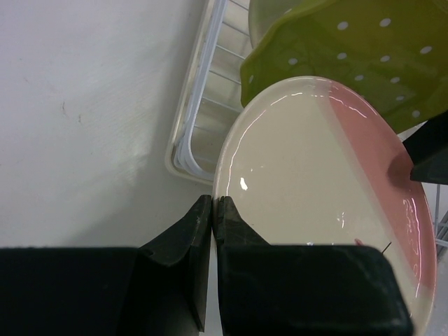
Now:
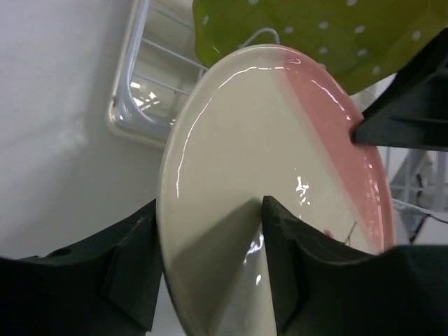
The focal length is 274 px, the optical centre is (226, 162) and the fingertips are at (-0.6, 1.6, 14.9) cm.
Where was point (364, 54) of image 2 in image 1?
[403, 99]
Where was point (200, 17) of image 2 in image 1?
[246, 78]
